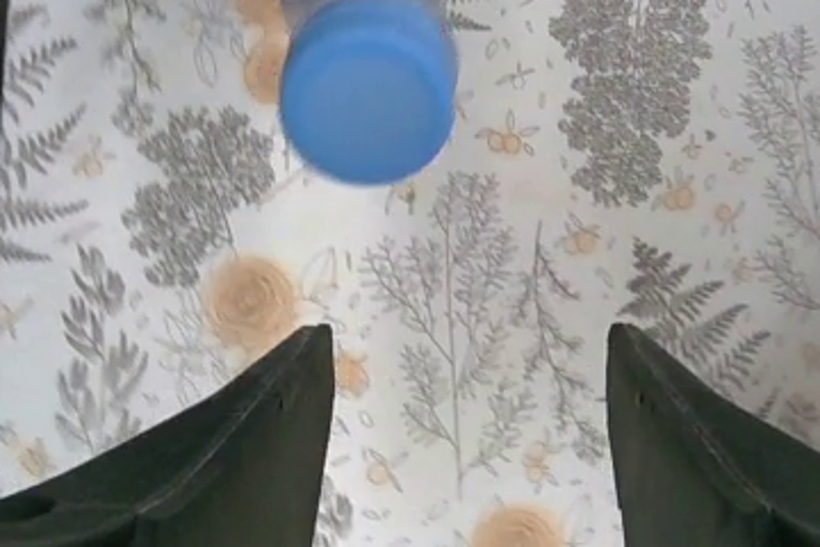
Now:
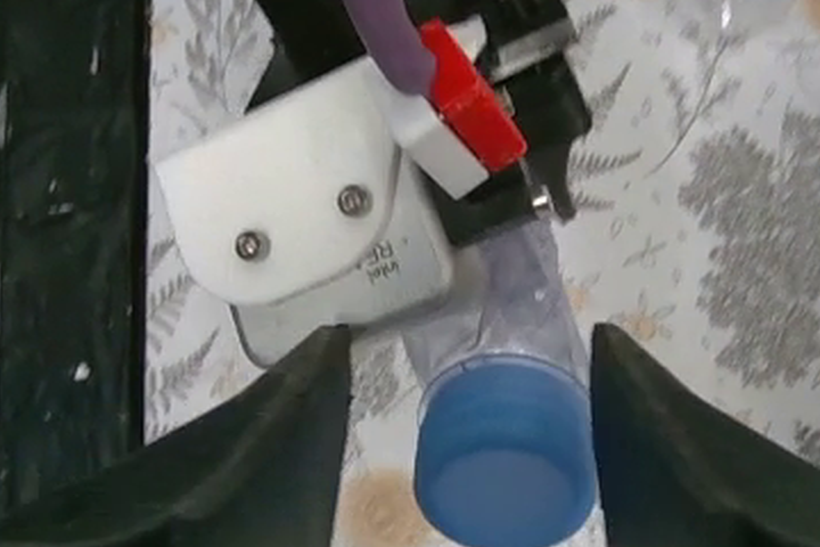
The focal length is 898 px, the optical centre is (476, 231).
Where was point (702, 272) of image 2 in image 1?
[565, 99]
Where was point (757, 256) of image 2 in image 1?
[612, 90]
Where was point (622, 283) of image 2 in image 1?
[494, 101]
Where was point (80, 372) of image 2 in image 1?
out of view
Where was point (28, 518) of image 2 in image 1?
on the gripper
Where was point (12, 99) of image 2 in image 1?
out of view
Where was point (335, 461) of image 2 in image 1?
on the gripper
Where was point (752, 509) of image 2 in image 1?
on the gripper
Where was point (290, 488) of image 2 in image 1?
on the gripper
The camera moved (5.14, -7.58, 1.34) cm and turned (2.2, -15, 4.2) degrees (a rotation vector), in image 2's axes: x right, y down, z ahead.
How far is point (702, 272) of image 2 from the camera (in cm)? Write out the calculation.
Match in image 1: (565, 99)
Lens distortion: small
Corrected for the turn = (565, 99) rotated by (-2.2, 15, -4.2) degrees = (804, 112)
Parallax in y = 112 − 272 = -160 px
Pixels from centre = 112 − 231 = -119 px
Depth = (focal length × move down − pixels from centre × move ahead) / parallax = (898 × (-7.58) − (-119) × 1.34) / (-160) = (-6806.84 − (-159.46)) / (-160) = -6647.38 / (-160) = 41.5 cm
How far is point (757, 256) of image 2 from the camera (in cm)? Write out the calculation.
Match in image 1: (612, 90)
Lens distortion: small
Corrected for the turn = (612, 90) rotated by (-2.2, 15, -4.2) degrees = (856, 97)
Parallax in y = 97 − 256 = -159 px
Pixels from centre = 97 − 231 = -134 px
Depth = (focal length × move down − pixels from centre × move ahead) / parallax = (898 × (-7.58) − (-134) × 1.34) / (-159) = (-6806.84 − (-179.56)) / (-159) = -6627.28 / (-159) = 41.7 cm
